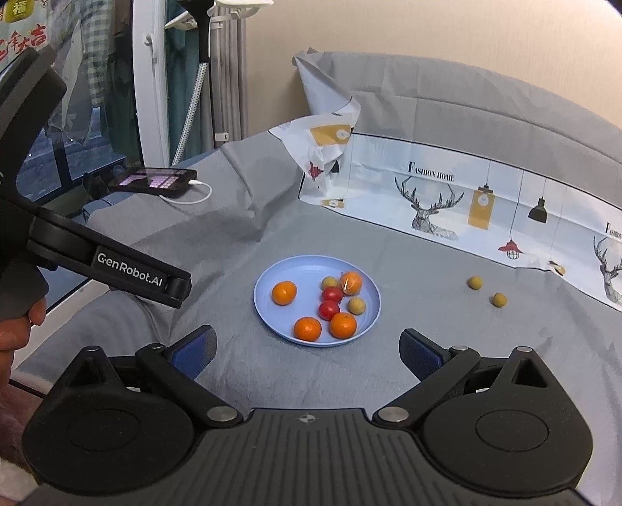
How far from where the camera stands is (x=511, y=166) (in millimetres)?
573

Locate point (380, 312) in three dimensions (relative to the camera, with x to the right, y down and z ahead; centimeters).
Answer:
(11.4, 8.0, 45.1)

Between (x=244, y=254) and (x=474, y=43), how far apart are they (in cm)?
86.3

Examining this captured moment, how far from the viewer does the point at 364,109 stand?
27.41 inches

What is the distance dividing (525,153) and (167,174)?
79.6cm

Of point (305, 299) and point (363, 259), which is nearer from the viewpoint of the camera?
point (305, 299)

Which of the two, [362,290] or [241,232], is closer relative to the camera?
[362,290]

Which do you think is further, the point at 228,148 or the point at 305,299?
the point at 228,148

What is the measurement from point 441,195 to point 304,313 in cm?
50.8

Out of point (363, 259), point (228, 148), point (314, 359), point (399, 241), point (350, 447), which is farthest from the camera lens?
point (399, 241)

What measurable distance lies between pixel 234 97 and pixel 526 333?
1.178 meters

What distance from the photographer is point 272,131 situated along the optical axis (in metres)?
0.640

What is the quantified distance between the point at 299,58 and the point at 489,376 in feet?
3.030

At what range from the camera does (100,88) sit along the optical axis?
0.961 metres

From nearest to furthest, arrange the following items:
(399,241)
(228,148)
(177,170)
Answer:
(177,170), (228,148), (399,241)

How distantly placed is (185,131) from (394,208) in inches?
25.89

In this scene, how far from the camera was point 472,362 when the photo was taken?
7.8cm

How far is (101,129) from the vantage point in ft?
5.314

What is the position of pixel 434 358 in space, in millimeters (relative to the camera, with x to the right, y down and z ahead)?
(45, 35, 94)

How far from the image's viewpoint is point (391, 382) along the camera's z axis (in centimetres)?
34.6

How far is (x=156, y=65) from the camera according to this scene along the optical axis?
82.2 cm

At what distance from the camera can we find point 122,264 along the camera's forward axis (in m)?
0.132

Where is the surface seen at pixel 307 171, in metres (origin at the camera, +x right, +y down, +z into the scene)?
(-0.004, -0.222, 0.688)
